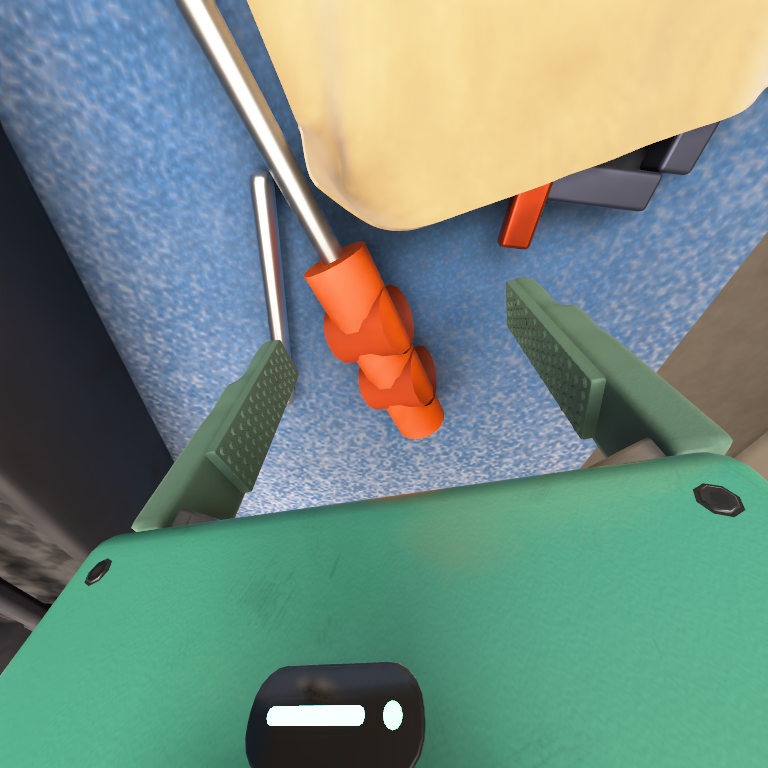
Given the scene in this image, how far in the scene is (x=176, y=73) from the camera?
12.2 cm

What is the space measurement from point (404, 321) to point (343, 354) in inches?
1.65

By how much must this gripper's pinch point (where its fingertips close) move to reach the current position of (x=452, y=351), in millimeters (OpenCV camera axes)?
(41, 3, 56)

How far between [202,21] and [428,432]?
20.0 centimetres

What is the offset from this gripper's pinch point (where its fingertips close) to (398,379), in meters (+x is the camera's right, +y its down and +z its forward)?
(0.005, 0.022, 0.028)

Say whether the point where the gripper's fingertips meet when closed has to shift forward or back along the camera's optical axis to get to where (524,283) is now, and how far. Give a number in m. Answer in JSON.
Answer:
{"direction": "back", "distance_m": 0.024}

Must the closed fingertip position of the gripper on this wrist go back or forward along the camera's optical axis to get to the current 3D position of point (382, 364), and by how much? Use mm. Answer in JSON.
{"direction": "forward", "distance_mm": 22}

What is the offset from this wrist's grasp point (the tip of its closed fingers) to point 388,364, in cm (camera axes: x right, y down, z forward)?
(-0.1, 1.3, 2.2)

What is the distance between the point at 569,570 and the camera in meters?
0.035

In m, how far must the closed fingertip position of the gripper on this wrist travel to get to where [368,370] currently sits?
0.034

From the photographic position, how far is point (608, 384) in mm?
73

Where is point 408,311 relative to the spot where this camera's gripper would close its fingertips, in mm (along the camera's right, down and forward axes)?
(11, -18, 32)

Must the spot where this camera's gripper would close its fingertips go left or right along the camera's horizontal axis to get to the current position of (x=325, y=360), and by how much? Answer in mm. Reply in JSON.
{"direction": "left", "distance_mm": 43}

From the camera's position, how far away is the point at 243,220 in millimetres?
155

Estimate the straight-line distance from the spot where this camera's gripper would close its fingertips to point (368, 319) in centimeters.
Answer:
1.4

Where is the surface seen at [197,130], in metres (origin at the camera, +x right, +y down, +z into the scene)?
(-0.081, -0.111, 0.133)

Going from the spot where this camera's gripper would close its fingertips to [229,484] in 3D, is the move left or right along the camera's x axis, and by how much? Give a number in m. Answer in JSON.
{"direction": "left", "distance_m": 0.054}

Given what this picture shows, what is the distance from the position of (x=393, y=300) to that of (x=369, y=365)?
41mm

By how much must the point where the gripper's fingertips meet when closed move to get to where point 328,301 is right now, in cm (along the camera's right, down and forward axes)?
(-3.0, -1.6, 0.3)

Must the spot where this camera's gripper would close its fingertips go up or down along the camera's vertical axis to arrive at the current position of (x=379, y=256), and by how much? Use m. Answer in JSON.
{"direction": "up", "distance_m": 0.045}
